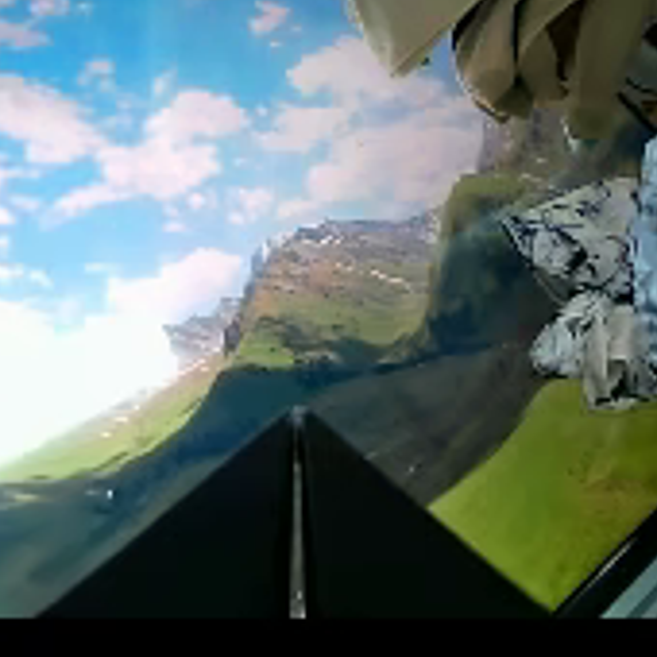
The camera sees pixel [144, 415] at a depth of 29 in.
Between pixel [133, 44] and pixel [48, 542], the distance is 21 in.
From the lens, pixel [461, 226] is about 38 in away.
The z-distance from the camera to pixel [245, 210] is 35 in.
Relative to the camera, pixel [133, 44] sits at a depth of 37 in.
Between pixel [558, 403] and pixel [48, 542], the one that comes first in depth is pixel [48, 542].
